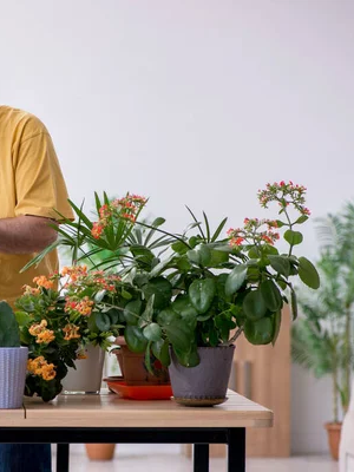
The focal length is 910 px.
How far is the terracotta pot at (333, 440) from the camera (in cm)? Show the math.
Edges: (336, 421), (332, 459)
True size ~ 24.2 cm
Apparent size = sqrt((336 - 332)**2 + (459 - 421)**2) = 38 px
Distance from the camera = focal length * true size / apparent size = 910 * 24.2 / 38 = 579.5 cm
